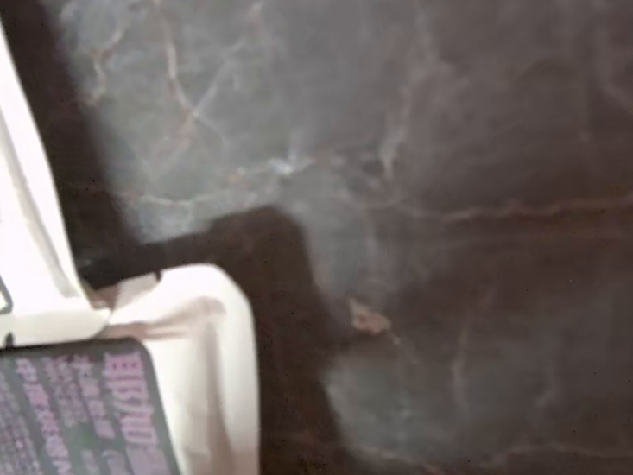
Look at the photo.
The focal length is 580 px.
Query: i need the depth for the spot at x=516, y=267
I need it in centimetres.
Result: around 7.1 cm
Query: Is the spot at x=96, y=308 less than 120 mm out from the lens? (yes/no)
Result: yes
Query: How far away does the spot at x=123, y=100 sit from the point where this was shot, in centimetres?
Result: around 8.1 cm
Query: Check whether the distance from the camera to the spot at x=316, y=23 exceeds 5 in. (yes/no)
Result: no
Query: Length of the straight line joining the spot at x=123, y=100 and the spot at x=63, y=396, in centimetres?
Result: around 4.5 cm
